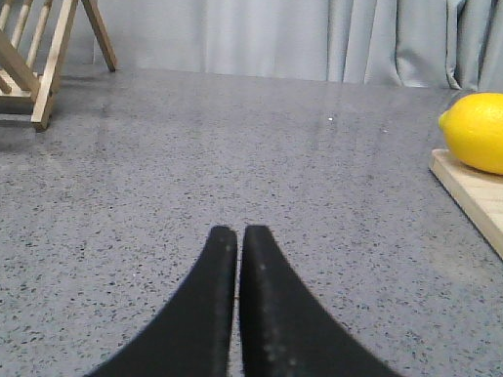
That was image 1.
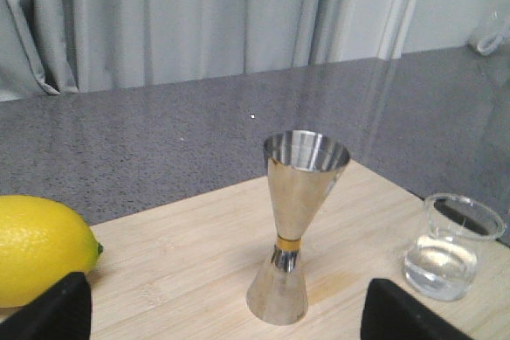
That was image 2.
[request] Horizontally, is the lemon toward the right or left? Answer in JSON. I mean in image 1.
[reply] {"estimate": "right"}
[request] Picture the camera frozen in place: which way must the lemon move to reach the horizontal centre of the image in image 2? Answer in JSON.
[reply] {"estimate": "right"}
